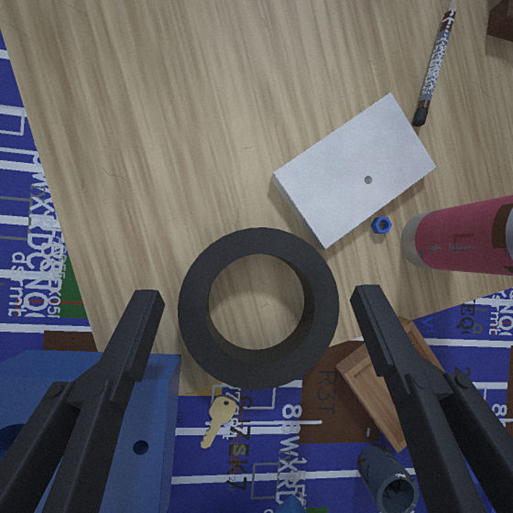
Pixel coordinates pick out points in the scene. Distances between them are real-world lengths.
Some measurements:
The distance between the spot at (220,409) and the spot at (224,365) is 49 mm.
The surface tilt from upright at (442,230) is 0°.
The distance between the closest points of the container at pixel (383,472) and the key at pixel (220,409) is 114 mm.
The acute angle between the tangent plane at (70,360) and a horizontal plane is 90°.
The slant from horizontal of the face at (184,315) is 0°.
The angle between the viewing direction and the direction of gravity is 7°.
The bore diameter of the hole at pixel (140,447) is 9 mm.
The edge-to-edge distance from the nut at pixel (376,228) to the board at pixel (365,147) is 6 mm.
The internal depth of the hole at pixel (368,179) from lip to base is 4 mm.
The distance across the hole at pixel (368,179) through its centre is 7 mm.
